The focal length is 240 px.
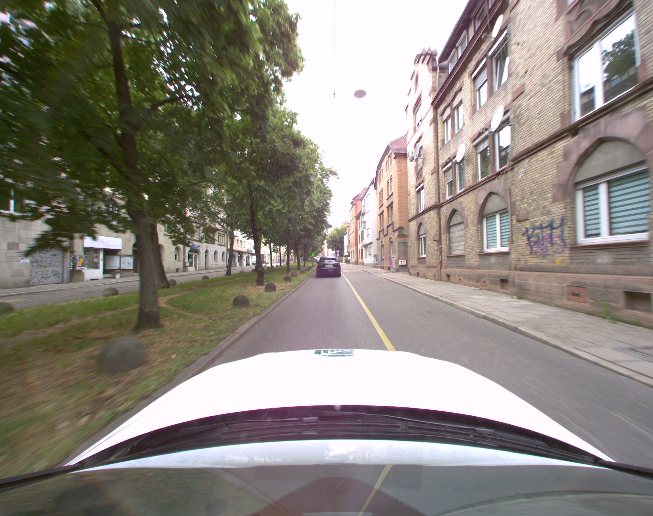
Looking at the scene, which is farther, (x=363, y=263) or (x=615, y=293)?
(x=363, y=263)

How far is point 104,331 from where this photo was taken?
4895 mm

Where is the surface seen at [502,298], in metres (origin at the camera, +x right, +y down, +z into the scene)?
(5.85, 1.42, 8.32)

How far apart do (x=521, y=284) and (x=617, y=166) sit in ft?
13.0

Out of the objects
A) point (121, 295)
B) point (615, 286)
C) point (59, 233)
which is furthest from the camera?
point (121, 295)

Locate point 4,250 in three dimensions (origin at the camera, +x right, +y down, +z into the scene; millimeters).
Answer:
(-18466, -367, 13800)

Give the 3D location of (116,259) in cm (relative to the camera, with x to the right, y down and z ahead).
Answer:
(-1872, 27, 2130)

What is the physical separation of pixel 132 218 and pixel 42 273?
60.4ft

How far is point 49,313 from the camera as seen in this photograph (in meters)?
6.37

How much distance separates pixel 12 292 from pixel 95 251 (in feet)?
26.1

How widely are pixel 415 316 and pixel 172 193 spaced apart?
24.5 ft

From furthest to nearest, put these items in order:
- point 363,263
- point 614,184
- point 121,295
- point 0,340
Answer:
point 363,263 → point 121,295 → point 614,184 → point 0,340

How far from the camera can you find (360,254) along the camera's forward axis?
172 feet

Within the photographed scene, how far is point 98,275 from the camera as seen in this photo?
1963cm

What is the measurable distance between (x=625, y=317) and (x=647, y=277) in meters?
0.98

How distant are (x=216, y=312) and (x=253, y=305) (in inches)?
40.3

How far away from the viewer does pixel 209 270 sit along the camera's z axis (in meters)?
34.4

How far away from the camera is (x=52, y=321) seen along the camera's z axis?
18.3ft

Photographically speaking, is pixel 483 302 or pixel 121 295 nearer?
pixel 483 302

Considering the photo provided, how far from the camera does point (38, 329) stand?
17.3 feet

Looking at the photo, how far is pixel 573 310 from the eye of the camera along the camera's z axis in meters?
6.39

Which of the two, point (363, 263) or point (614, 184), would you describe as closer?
point (614, 184)

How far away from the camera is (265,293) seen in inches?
349
